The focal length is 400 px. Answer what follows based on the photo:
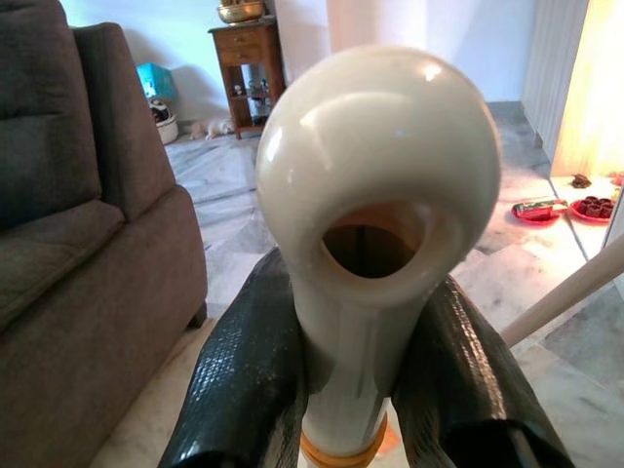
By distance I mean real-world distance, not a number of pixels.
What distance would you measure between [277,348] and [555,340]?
3.856 ft

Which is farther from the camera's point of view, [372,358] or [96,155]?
[96,155]

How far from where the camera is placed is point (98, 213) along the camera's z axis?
0.81m

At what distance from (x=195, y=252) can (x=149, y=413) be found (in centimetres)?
42.2

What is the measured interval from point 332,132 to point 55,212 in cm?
91.3

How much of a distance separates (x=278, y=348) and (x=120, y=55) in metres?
0.97

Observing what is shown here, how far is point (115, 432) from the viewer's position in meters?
0.96

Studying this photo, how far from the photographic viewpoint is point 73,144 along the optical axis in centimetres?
79.1

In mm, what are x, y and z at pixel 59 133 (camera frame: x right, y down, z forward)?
(-506, -197, 779)

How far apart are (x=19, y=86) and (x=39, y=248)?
311mm

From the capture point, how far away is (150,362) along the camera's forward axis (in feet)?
3.11

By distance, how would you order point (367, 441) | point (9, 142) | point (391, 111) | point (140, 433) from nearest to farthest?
point (391, 111), point (367, 441), point (9, 142), point (140, 433)

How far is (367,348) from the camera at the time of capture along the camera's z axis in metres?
0.06

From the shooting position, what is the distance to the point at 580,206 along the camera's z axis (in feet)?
4.80

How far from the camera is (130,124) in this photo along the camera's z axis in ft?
2.82

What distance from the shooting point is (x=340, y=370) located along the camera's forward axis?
69mm

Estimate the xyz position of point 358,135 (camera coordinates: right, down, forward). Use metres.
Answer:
(0.006, -0.015, 0.061)

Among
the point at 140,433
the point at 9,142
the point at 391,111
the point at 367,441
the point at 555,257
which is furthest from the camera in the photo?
the point at 555,257

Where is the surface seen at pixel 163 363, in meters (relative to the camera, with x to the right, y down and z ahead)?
(-0.400, 0.340, 1.032)

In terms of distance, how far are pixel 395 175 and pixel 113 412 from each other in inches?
38.71

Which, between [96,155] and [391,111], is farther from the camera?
[96,155]

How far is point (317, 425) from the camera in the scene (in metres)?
0.09

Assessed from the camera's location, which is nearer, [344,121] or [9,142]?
[344,121]
